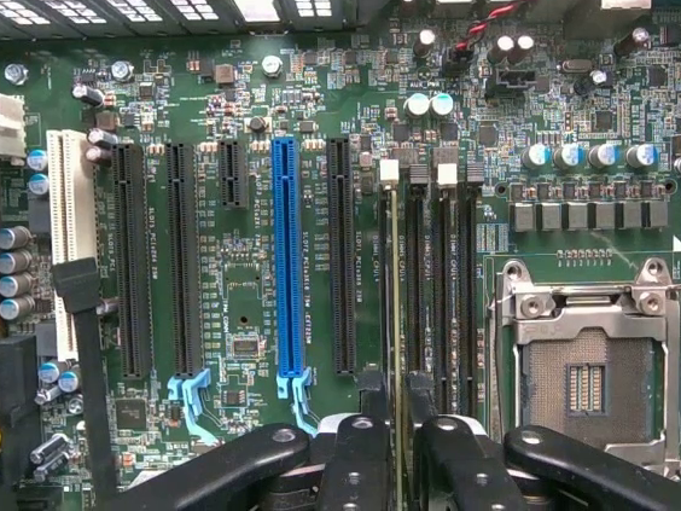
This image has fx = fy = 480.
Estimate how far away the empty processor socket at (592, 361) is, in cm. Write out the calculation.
True size ≈ 6.7 cm
Edge pixels: (513, 361), (680, 361)
Apparent size = 680 - 513 = 167 px
Distance from the camera = focal length · true size / apparent size = 480 · 6.7 / 167 = 19.3 cm
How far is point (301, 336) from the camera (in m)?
0.185
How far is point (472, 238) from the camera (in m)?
0.185
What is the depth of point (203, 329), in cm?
19.1
